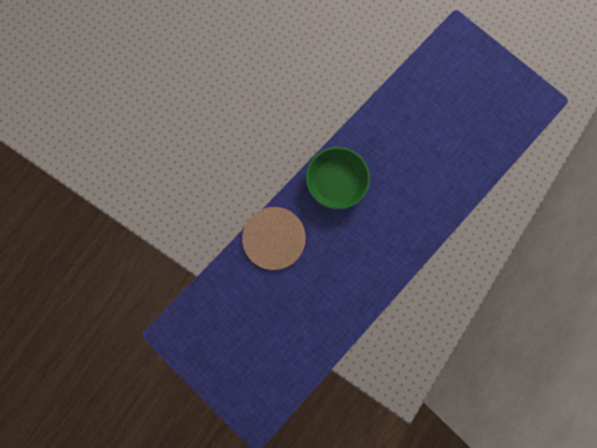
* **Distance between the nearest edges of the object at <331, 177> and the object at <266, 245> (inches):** 1.5 inches
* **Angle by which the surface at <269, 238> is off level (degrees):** 0 degrees
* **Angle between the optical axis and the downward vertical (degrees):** 8 degrees
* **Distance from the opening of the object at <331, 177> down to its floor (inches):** 0.6 inches
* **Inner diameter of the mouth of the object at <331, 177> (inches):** 3.2 inches
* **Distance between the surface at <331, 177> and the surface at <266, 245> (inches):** 5.2 inches
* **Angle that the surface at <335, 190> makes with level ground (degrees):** 0 degrees
